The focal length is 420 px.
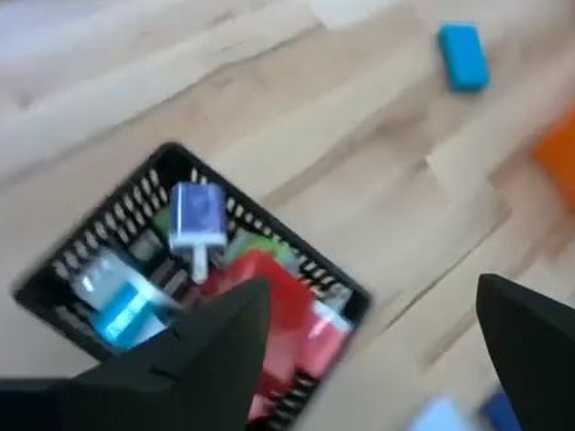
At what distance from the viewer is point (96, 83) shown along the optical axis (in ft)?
0.994

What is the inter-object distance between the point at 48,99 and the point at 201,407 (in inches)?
11.35

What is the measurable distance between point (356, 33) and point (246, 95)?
0.395 feet

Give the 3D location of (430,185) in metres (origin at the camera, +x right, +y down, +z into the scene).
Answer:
(0.120, -0.025, 0.340)

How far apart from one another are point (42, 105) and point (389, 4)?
29.5 cm

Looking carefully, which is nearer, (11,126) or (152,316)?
(152,316)

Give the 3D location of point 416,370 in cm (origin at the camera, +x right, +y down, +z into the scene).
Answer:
(9.5, 11.4, 29.8)

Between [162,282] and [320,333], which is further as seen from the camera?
[162,282]

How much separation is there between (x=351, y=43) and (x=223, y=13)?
10.8 centimetres

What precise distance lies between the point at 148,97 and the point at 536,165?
1.117 ft

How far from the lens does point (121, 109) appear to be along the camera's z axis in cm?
30.2

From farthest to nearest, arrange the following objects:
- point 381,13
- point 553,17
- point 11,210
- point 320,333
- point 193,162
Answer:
point 553,17 > point 381,13 > point 11,210 > point 193,162 > point 320,333

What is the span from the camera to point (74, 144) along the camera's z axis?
0.290 meters

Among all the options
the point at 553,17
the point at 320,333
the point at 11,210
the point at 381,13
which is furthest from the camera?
the point at 553,17

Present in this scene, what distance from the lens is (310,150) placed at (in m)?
0.325

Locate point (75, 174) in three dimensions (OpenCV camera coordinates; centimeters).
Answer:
(-13.4, -2.7, 28.6)

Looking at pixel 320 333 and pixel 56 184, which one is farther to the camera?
pixel 56 184

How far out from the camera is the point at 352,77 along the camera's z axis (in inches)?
13.80

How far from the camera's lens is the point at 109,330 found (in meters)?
0.222

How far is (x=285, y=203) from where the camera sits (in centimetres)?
31.0

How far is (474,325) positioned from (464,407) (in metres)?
0.061

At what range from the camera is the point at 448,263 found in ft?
1.067

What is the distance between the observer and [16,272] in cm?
26.6
